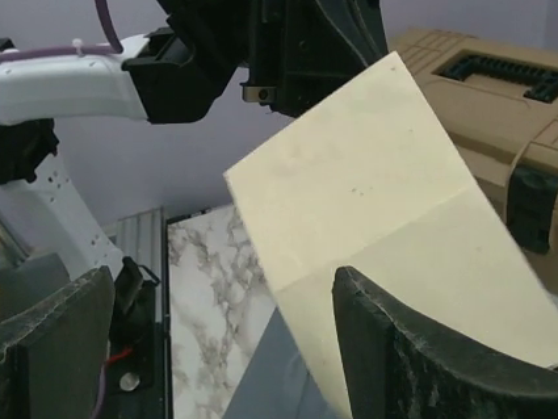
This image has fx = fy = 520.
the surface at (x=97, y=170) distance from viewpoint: 0.93 meters
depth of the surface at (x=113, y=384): 0.72 meters
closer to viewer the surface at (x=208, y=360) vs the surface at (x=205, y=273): the surface at (x=208, y=360)
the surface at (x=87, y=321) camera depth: 0.12 meters
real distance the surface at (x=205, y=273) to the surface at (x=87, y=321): 0.74 meters
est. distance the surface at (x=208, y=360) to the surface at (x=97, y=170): 0.43 meters
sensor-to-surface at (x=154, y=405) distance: 0.69 meters
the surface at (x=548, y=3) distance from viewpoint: 0.89 meters
